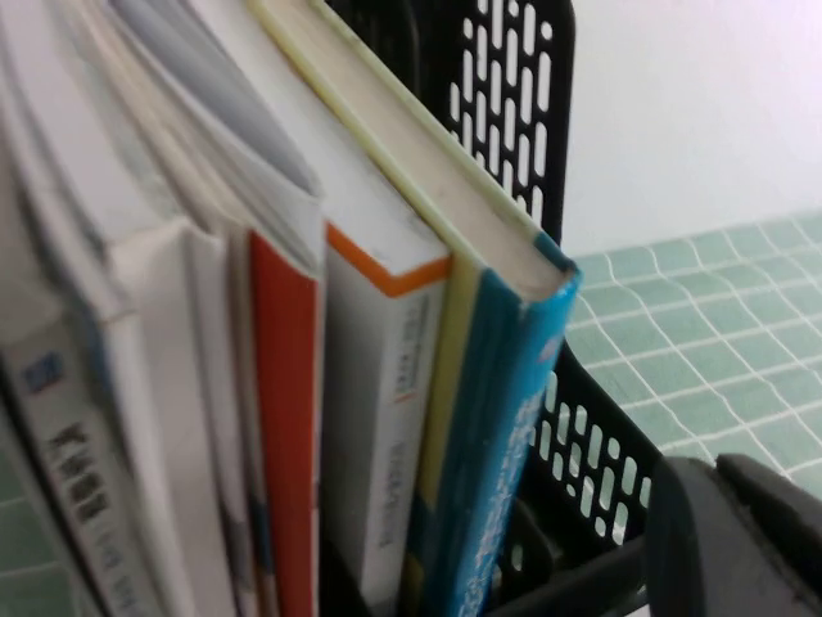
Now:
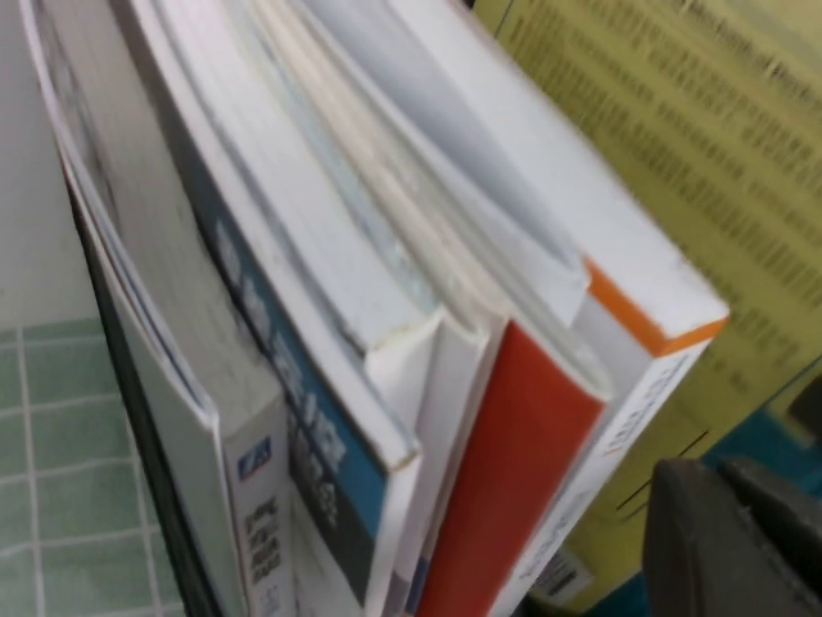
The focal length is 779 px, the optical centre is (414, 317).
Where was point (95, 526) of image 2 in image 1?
[30, 573]
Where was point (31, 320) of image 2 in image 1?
out of view
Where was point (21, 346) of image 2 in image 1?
out of view
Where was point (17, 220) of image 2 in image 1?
out of view
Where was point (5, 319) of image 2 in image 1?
out of view
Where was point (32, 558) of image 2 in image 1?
out of view
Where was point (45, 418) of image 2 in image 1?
out of view
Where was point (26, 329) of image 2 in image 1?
out of view
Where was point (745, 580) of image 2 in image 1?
on the gripper
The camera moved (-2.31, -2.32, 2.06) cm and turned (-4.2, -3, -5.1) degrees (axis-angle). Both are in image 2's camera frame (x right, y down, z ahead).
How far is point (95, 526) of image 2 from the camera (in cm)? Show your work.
Match in image 1: (30, 573)
Lens distortion: small
With the camera's turn undone = (30, 573) rotated by (4.2, 3, 5.1) degrees = (69, 474)
Shift in y = 474 − 526 = -52 px
Pixels from centre = 474 − 317 = 157 px
Depth = (focal length × move down − pixels from centre × move ahead) / shift = (779 × (-2.32) − 157 × 2.06) / (-52) = (-1807.28 − 323.42) / (-52) = -2130.7 / (-52) = 41.0 cm
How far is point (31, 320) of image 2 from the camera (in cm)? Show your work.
Match in image 1: out of view, so can't triangulate
Depth ≈ 47.1 cm
